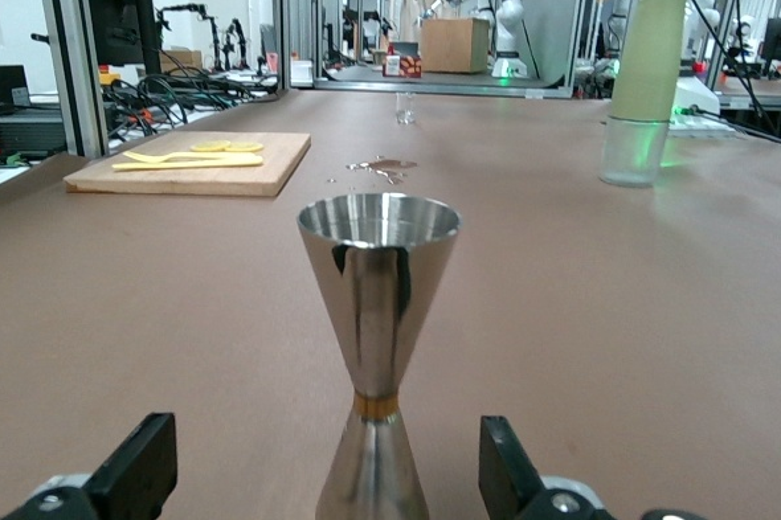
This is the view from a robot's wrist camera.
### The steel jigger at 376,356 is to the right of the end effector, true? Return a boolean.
true

